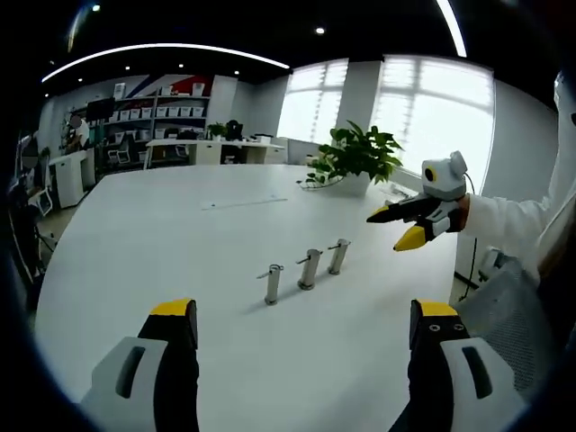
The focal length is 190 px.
[INFO] the spot at (x=439, y=312) depth: 77 mm
[INFO] distance camera to the potted plant seen at (x=356, y=157): 821 mm
